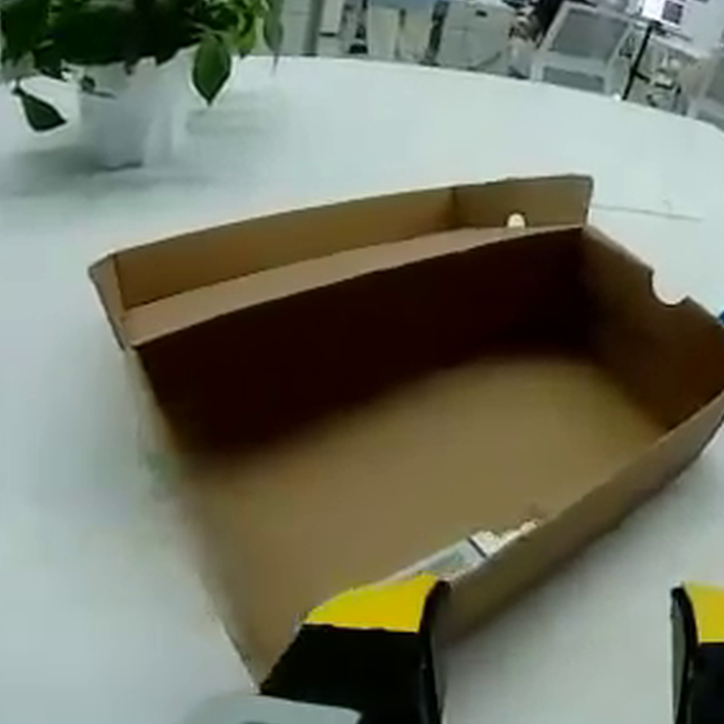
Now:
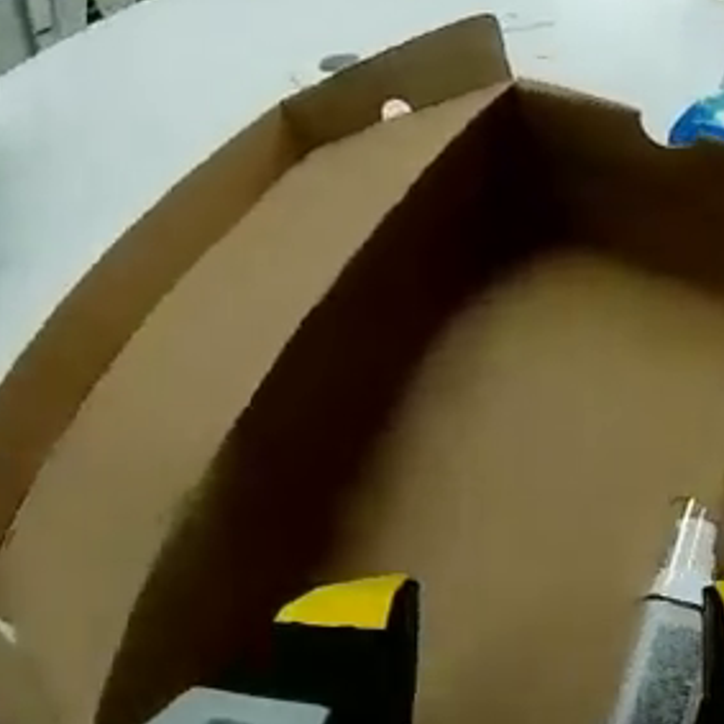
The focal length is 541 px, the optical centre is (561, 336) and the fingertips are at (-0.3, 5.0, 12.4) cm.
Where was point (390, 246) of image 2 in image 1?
[426, 281]
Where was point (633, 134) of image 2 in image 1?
[643, 286]
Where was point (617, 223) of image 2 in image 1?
[611, 350]
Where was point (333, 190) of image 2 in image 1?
[434, 243]
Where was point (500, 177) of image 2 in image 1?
[550, 288]
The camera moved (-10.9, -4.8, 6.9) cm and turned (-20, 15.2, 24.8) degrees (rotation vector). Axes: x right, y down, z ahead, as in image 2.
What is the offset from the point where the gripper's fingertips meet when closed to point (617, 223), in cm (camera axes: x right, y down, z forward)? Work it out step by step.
Match in image 1: (611, 350)
Lens distortion: small
Corrected for the turn = (611, 350) rotated by (20, -15.2, -24.8) degrees = (427, 167)
Shift in x = 427 - 617 = -190 px
Pixels from centre = 427 - 561 = -134 px
Depth = (focal length × move right - pixels from centre × move ahead) / shift = (541 × (-10.9) - (-134) × 6.9) / (-190) = (-5896.9 - (-924.6)) / (-190) = -4972.3 / (-190) = 26.2 cm
Right of the camera ≈ 2.8 cm
Down from the camera ≈ -5.6 cm
Offset = (right, down, depth) - fingertips = (2.8, -5.6, 26.2) - (-0.3, 5.0, 12.4) = (3.1, -10.6, 13.8) cm
Between the fingers? no
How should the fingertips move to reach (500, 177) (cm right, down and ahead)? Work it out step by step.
Match in image 1: (550, 288)
Lens distortion: small
Corrected for the turn = (550, 288) rotated by (20, -15.2, -24.8) degrees = (330, 126)
Shift in x = 330 - 500 = -170 px
Pixels from centre = 330 - 561 = -231 px
Depth = (focal length × move right - pixels from centre × move ahead) / shift = (541 × (-10.9) - (-231) × 6.9) / (-170) = (-5896.9 - (-1593.9)) / (-170) = -4303 / (-170) = 25.3 cm
Right of the camera ≈ -3.0 cm
Down from the camera ≈ -7.7 cm
Offset = (right, down, depth) - fingertips = (-3.0, -7.7, 25.3) - (-0.3, 5.0, 12.4) = (-2.7, -12.7, 12.9) cm
Between the fingers? no
